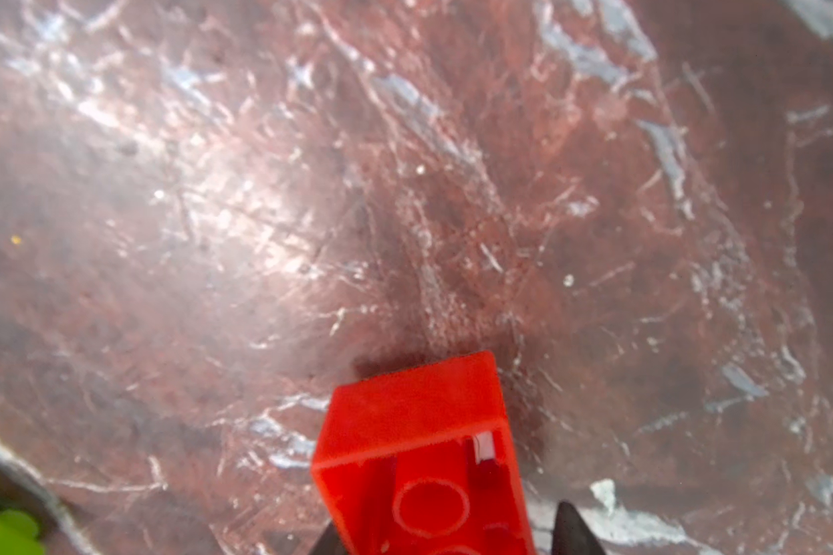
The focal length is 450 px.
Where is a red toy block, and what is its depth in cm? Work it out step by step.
Position in the image: (414, 469)
Endpoints: (349, 551), (525, 511)
Span in the image = √((525 − 349)² + (551 − 511)²) = 180 px
True span ≈ 3.2 cm
Depth = focal length × true span ÷ span in the image = 450 × 3.2 ÷ 180 = 8.0 cm
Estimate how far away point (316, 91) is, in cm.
7.3
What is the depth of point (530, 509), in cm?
11.0
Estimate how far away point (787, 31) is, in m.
0.073
